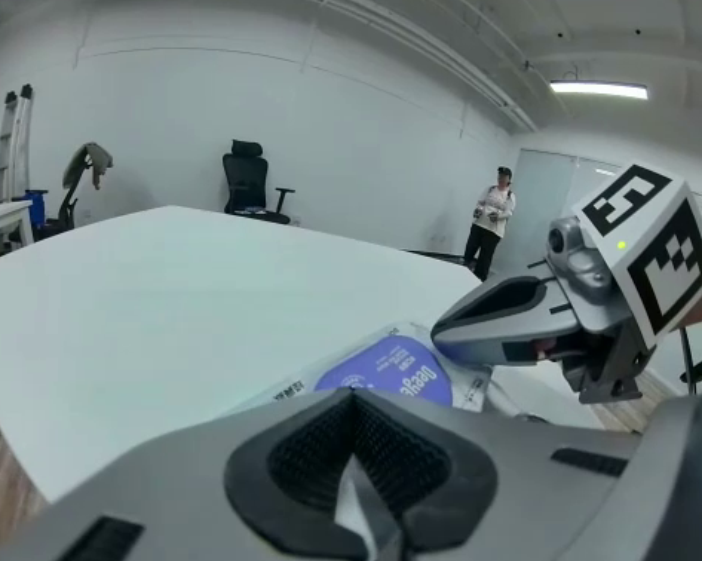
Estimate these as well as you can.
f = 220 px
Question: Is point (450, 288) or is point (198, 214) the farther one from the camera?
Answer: point (198, 214)

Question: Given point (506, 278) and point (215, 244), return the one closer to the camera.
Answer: point (506, 278)

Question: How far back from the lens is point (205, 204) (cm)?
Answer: 216.6

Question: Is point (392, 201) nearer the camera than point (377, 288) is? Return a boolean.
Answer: False

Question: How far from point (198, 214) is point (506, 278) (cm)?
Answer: 69.2

